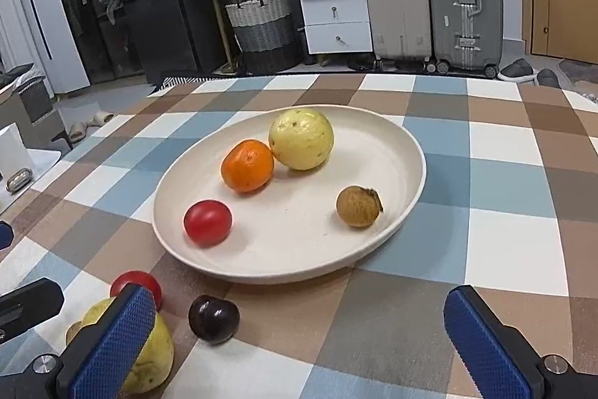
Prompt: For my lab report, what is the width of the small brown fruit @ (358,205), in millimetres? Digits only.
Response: 30

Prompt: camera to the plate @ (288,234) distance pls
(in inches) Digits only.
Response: 9.5

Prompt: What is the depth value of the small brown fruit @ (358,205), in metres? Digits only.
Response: 0.218

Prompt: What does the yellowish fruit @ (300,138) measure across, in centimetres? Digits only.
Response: 5.2

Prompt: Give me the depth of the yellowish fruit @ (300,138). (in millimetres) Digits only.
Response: 265

